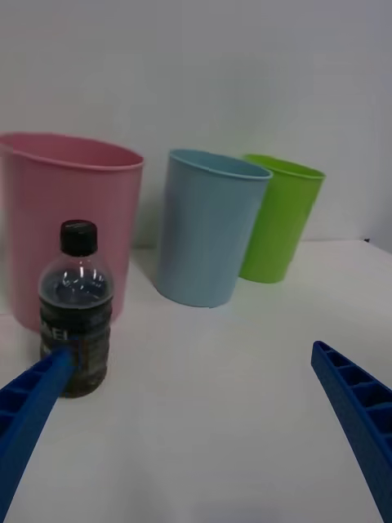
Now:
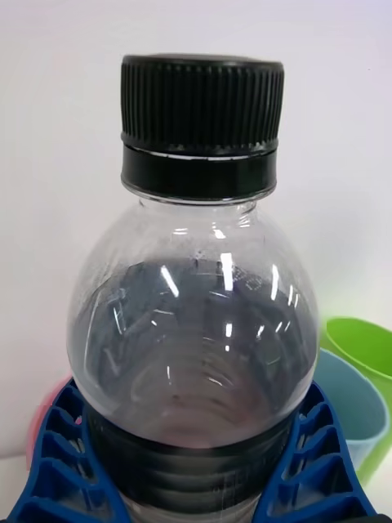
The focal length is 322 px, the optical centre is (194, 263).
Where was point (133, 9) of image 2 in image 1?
out of view
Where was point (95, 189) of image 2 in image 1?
out of view
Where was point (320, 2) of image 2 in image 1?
out of view
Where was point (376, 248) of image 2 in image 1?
[288, 92]
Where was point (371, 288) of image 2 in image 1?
[287, 133]
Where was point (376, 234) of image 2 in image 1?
[286, 78]
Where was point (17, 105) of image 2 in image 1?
out of view
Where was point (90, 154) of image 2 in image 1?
out of view
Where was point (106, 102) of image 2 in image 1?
out of view
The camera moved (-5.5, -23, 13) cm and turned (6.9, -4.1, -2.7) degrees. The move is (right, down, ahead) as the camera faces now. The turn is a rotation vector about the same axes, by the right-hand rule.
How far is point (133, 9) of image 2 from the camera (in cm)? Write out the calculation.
In image 1: out of view, so can't triangulate
Depth by eye ≈ 29.5 cm
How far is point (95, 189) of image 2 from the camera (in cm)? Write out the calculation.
In image 1: out of view, so can't triangulate
Depth by eye ≈ 34.5 cm
